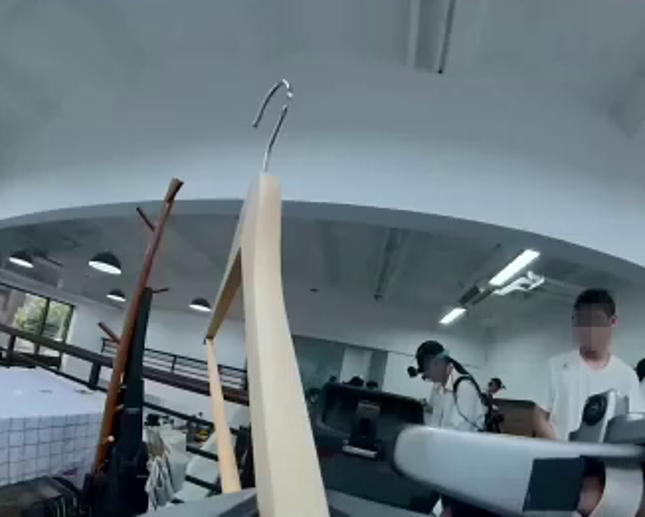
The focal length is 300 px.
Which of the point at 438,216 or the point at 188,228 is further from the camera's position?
the point at 188,228

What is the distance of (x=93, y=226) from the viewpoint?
4.633 meters

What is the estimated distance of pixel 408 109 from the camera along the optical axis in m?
2.068

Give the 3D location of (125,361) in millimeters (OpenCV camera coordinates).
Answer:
(-587, 282, 731)

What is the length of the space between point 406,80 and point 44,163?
138.05 inches

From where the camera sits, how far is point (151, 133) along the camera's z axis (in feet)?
7.601

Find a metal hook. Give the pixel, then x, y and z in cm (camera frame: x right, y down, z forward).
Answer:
(274, 111), at (-32.6, -109.3, 220.4)

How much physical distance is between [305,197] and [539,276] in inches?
122.09

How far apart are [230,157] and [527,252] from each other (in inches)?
119.95

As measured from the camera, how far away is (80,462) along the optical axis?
34.41 inches

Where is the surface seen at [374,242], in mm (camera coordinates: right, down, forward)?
(803, -253, 4735)

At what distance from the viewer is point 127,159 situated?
2.245 metres

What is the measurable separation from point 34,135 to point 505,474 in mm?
4675

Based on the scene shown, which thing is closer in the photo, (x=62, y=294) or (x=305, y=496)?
(x=305, y=496)

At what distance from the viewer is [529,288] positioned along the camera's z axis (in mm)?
3575

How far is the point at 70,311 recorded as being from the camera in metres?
6.208

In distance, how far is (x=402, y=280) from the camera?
570.9 cm

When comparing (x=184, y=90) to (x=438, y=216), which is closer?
(x=438, y=216)

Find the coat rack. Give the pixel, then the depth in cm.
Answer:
[131, 319], 77.5 cm
